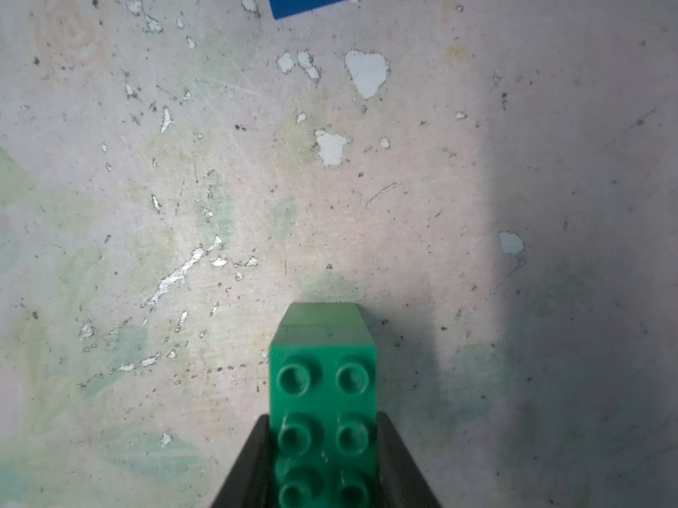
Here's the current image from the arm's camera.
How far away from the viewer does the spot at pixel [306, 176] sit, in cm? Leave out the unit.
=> 13.8
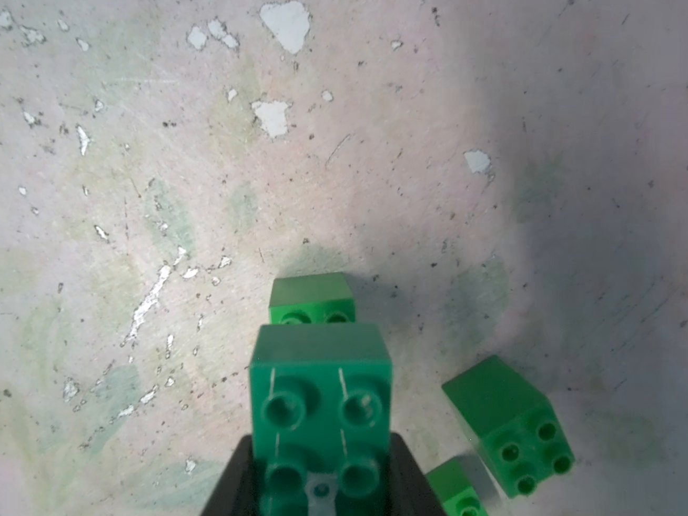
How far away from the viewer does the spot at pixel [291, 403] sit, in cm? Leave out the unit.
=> 8.1
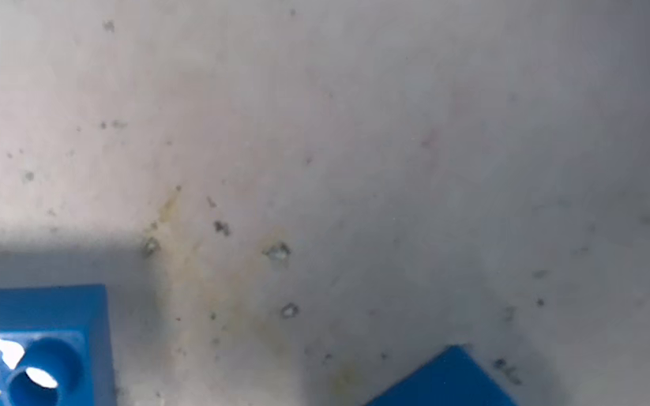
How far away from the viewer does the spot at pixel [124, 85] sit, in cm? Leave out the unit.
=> 8.7
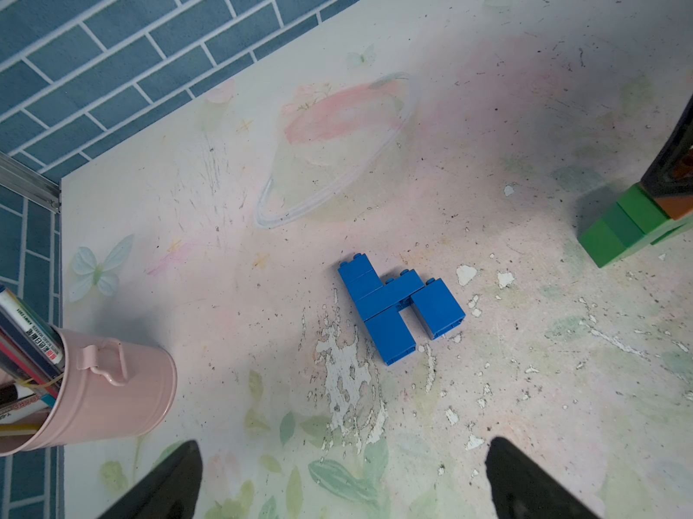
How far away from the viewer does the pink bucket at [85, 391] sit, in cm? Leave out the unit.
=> 22.9
